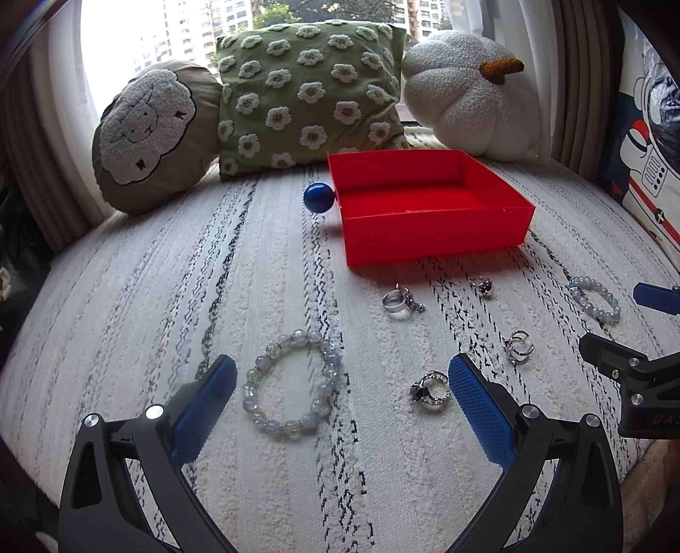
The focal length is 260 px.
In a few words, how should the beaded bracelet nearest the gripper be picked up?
Gently, without stretching it.
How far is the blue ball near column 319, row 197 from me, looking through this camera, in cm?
26.2
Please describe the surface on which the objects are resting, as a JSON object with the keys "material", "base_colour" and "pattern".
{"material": "woven fabric", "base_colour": "white", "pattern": "dark broken stripes"}
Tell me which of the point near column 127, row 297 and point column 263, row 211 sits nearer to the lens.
point near column 127, row 297
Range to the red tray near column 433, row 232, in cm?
21.1
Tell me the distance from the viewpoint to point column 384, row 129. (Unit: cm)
39.2
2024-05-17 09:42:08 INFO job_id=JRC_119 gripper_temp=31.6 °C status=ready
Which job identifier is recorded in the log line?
The recorded job identifier is JRC_119.
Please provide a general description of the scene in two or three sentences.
An open red box and a blue ball rest on a pale striped fabric surface, with several silver-coloured rings and beaded bracelets laid out in front of them. Three decorative cushions stand behind the box, by a window with buildings visible outside. Dark gripper jaws with blue pads are visible in the foreground.
